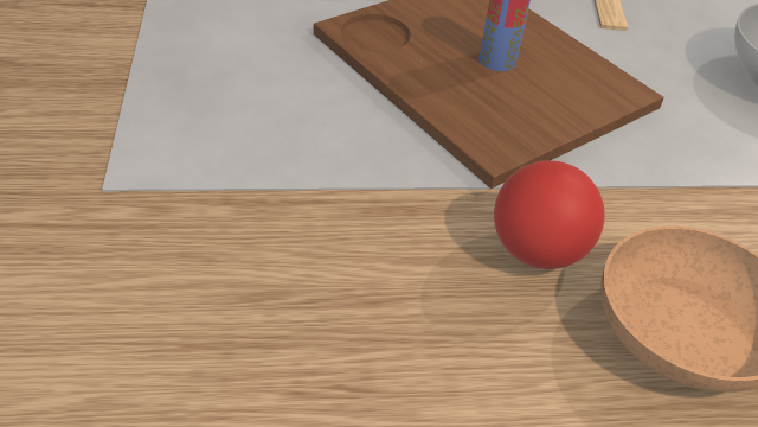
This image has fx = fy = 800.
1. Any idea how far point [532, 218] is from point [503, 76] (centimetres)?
~17.4 cm
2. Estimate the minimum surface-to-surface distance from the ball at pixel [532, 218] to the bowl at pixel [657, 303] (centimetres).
~0.9 cm
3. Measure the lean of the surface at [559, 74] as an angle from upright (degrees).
~90°
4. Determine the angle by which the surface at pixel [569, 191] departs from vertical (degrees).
~68°
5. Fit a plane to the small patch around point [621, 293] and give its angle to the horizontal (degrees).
~34°
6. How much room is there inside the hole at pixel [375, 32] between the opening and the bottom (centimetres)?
~0.5 cm
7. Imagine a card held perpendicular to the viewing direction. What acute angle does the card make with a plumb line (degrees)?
~44°
